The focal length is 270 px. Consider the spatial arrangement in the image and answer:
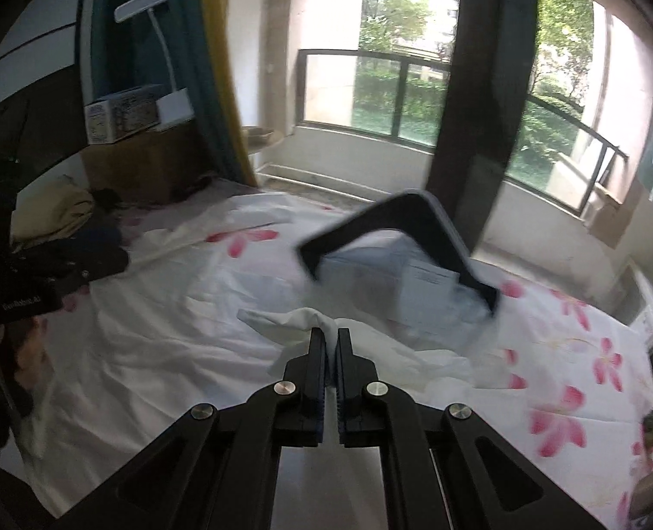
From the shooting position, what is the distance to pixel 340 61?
1.419 m

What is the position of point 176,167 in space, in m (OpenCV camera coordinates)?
(-0.287, -0.189, 0.430)

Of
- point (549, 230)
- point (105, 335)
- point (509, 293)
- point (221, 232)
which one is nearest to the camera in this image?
point (105, 335)

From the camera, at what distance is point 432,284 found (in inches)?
11.53

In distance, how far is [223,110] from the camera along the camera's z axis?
0.358 m

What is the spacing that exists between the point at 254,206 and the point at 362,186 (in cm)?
148.4

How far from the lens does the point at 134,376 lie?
19.6 cm

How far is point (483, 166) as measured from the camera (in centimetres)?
32.5

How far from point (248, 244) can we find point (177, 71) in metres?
0.441

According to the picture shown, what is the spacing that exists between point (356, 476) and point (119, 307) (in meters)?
0.318

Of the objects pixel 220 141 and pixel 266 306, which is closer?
pixel 266 306

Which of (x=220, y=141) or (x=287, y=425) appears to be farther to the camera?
(x=220, y=141)

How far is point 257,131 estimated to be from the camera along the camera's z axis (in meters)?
0.951

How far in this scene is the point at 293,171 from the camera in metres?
1.938

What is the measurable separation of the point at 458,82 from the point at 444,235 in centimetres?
21.8

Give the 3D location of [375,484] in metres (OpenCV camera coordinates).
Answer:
(0.036, 0.167, 0.150)

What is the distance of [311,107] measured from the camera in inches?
68.16
